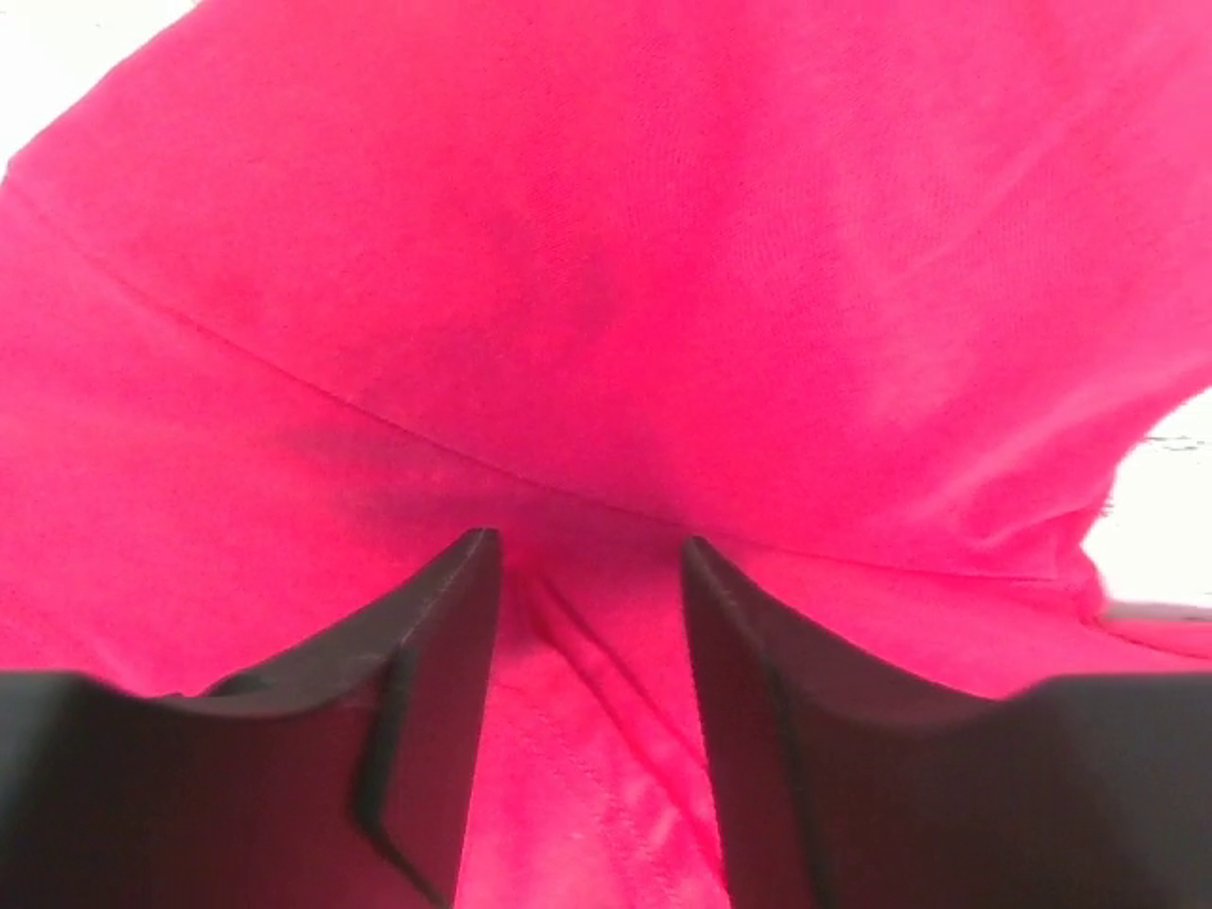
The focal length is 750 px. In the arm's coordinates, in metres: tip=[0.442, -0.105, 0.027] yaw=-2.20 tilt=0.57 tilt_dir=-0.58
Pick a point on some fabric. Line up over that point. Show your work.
Fabric: at (826, 288)
Where the gripper would land: (586, 533)
Error right in the picture ≈ 0.044 m
Error up in the picture ≈ 0.052 m
Picture right, in the arm's axes = (cos(yaw), sin(yaw)) = (cos(-2.20), sin(-2.20)) = (-0.589, -0.808)
Picture up, in the arm's axes = (-sin(yaw), cos(yaw)) = (0.808, -0.589)
Move = error right × picture right + error up × picture up = 0.044 × (-0.589, -0.808) + 0.052 × (0.808, -0.589) = (0.016, -0.066) m
Target = tip + move = (0.442, -0.105) + (0.016, -0.066) = (0.458, -0.171) m
Length of the move = √(0.016² + (-0.066)²) = 0.068 m
Lined up to begin with (within 0.02 m)? 0.068 ≥ 0.02, so no
